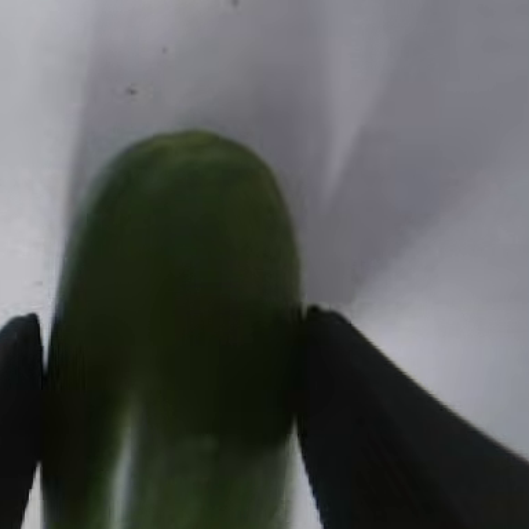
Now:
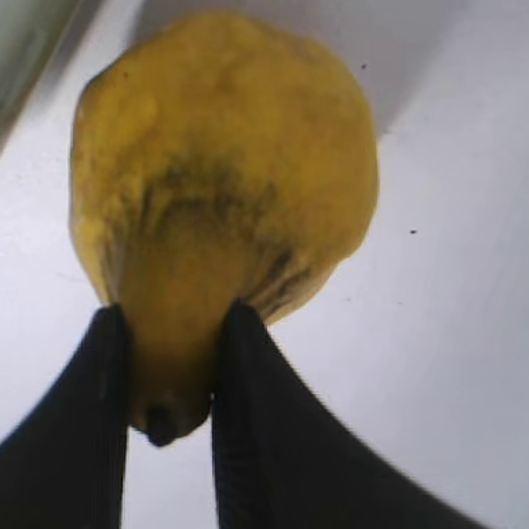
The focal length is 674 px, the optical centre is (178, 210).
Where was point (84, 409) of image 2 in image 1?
on the gripper
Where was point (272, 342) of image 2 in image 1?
on the gripper
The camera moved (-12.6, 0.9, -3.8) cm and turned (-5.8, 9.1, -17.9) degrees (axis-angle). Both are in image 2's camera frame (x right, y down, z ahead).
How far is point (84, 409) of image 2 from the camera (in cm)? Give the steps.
Match in image 1: it moves with the camera, so can't triangulate
Depth ≈ 8.4 cm
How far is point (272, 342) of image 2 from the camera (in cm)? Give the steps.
Match in image 1: it moves with the camera, so can't triangulate
Depth ≈ 10.2 cm
